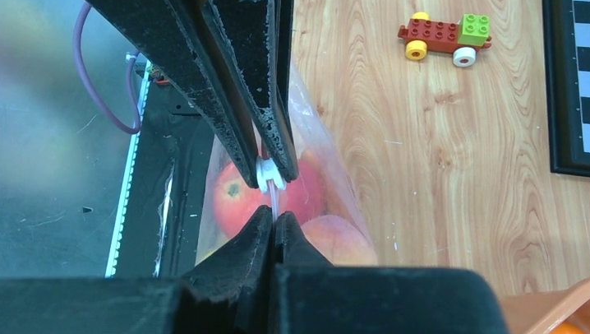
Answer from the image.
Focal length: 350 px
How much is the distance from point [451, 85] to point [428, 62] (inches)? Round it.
Approximately 2in.
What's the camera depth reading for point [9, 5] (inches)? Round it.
Approximately 23in.
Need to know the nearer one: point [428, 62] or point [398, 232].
Point [398, 232].
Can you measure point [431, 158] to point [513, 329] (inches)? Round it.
Approximately 9in.
